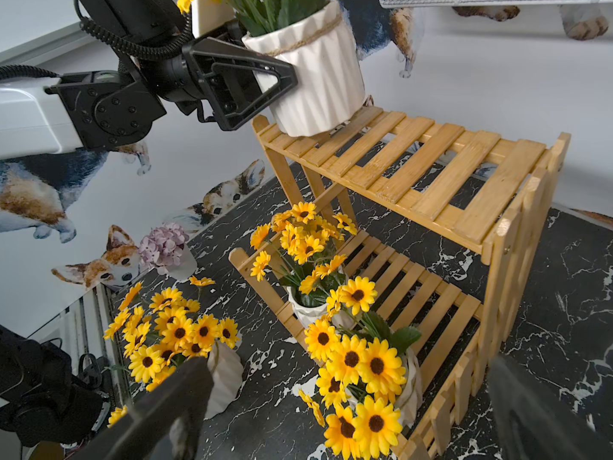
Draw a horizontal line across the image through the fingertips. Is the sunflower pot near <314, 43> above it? yes
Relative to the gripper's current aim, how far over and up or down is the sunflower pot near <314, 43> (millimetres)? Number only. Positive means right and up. (-29, 94)
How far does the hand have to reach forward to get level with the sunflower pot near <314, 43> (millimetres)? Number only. 187
